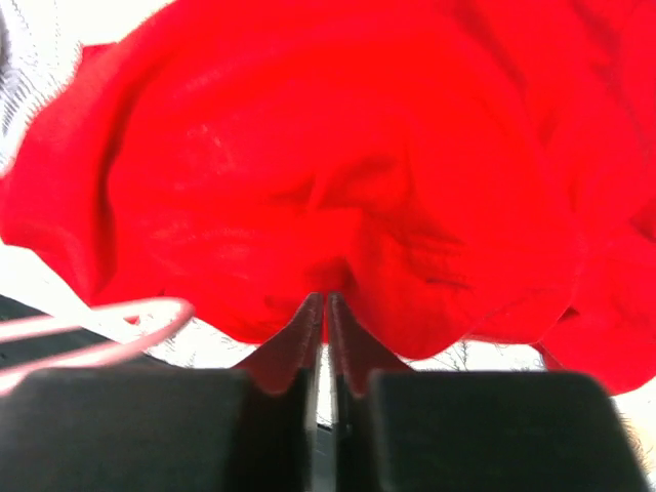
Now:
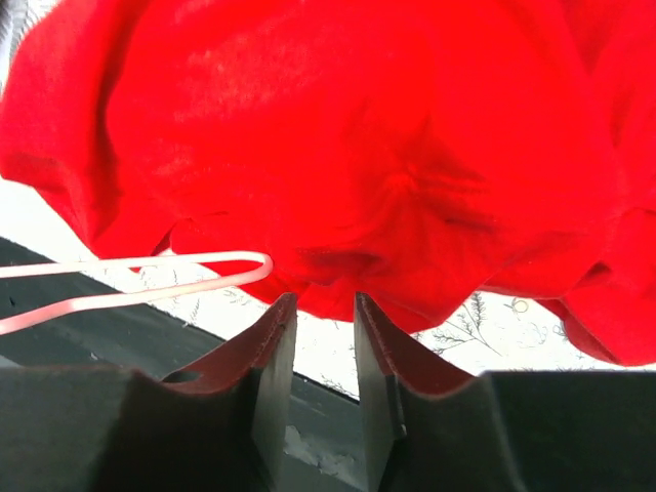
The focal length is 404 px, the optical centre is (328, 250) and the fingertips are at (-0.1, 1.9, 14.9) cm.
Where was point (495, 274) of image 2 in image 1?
[476, 326]
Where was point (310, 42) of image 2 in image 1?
[299, 120]
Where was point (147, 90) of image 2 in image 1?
[146, 162]
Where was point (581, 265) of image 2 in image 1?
[552, 315]
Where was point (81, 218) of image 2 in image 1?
[81, 278]
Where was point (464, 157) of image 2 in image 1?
[442, 224]
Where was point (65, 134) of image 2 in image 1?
[68, 203]
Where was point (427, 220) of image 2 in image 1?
[412, 278]
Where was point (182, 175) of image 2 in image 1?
[178, 237]
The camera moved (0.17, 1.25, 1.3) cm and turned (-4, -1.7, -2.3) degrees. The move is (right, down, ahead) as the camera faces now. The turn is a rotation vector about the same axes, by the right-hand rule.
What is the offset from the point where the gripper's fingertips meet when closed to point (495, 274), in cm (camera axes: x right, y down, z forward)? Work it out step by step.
In image 1: (476, 326)
Lens distortion: small
Without the rotation = (476, 326) rotated by (4, 1.7, 2.3) degrees = (485, 304)
Parallax in y = 304 - 274 = 30 px
Pixels from centre = 304 - 250 = 54 px
Depth = (focal length × move down - pixels from centre × move ahead) / parallax = (404 × 1.25 - 54 × 1.3) / 30 = (505 - 70.2) / 30 = 434.8 / 30 = 14.5 cm
Right of the camera = (x - centre x) × depth / focal length = (495 - 328) × 14.5 / 404 = 6.0 cm
Down from the camera = (y - centre y) × depth / focal length = (274 - 250) × 14.5 / 404 = 0.9 cm
Offset = (right, down, depth) - fingertips = (6.0, 0.9, 14.5) - (-0.1, 1.9, 14.9) = (6.1, -1.0, -0.4) cm
If I closed now, would that point be between the fingertips? no
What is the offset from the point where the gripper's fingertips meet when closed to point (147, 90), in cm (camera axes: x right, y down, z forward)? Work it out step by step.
In image 1: (146, 162)
Lens distortion: small
Without the rotation = (146, 162) rotated by (4, 1.7, 2.3) degrees = (161, 126)
Parallax in y = 126 - 90 = 36 px
Pixels from centre = 126 - 250 = -124 px
Depth = (focal length × move down - pixels from centre × move ahead) / parallax = (404 × 1.25 - (-124) × 1.3) / 36 = (505 - (-161.2)) / 36 = 666.2 / 36 = 18.5 cm
Right of the camera = (x - centre x) × depth / focal length = (147 - 328) × 18.5 / 404 = -8.3 cm
Down from the camera = (y - centre y) × depth / focal length = (90 - 250) × 18.5 / 404 = -7.3 cm
Offset = (right, down, depth) - fingertips = (-8.3, -7.3, 18.5) - (-0.1, 1.9, 14.9) = (-8.2, -9.2, 3.6) cm
If I closed now, would that point be between the fingertips? no
